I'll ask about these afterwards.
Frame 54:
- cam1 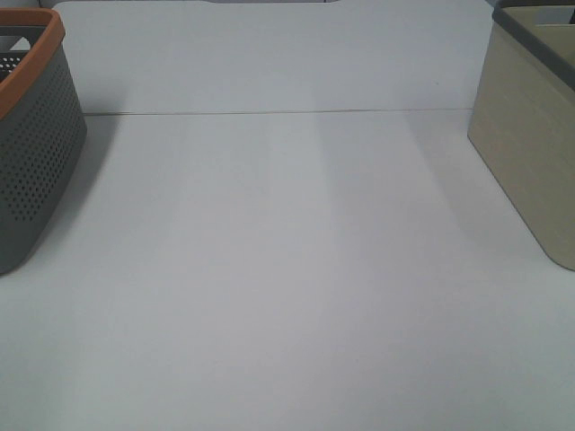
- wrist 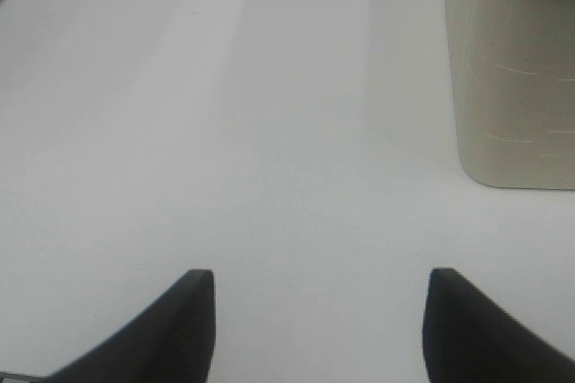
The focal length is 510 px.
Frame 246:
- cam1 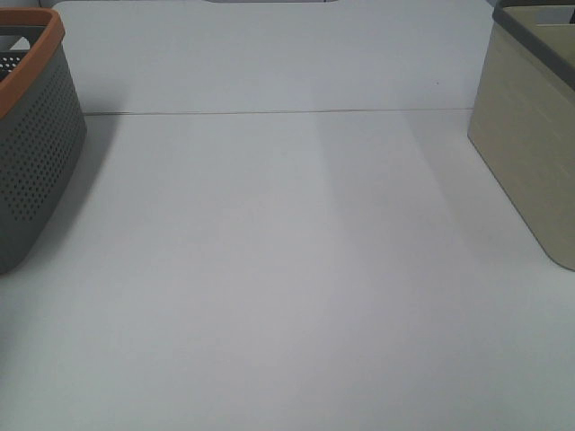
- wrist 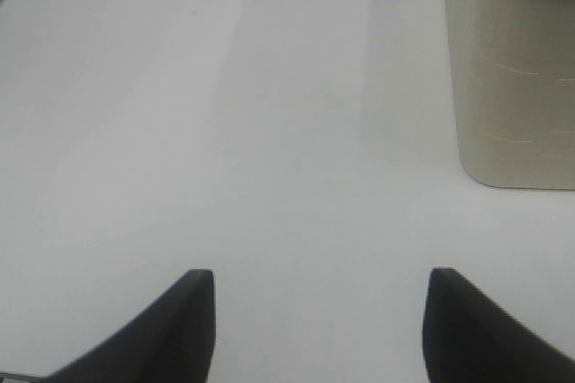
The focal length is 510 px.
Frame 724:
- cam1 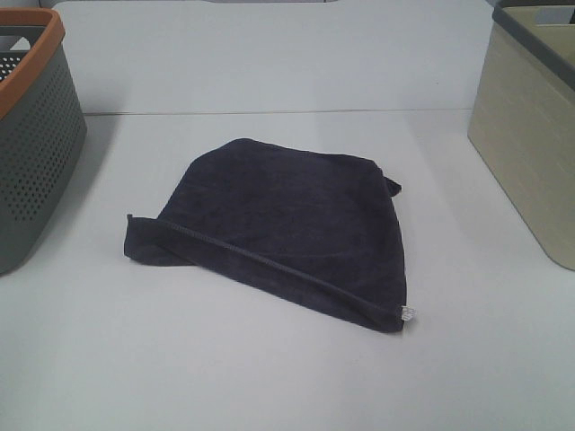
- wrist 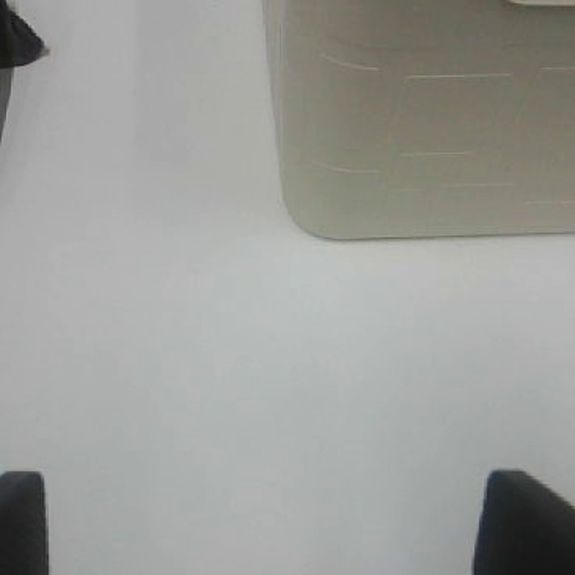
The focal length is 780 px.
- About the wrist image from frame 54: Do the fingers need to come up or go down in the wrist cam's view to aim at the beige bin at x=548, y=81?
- Up
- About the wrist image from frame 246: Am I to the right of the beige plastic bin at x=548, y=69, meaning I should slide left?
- No
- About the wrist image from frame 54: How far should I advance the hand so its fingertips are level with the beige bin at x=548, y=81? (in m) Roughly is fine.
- Approximately 0.22 meters
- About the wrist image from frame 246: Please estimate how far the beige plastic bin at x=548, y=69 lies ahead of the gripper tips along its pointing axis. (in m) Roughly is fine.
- Approximately 0.22 meters
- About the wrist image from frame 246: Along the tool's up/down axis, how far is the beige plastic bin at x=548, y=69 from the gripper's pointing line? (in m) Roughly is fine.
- Up: 0.02 meters
